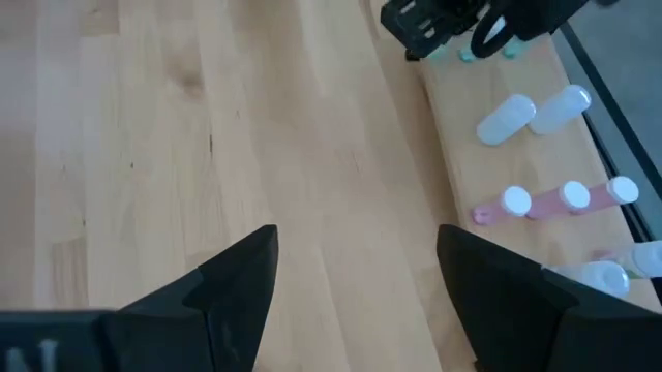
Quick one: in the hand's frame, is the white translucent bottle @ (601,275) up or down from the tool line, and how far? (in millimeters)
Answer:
down by 122 millimetres
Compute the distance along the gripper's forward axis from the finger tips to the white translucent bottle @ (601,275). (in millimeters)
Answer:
151 millimetres
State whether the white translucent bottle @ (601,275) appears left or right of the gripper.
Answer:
right
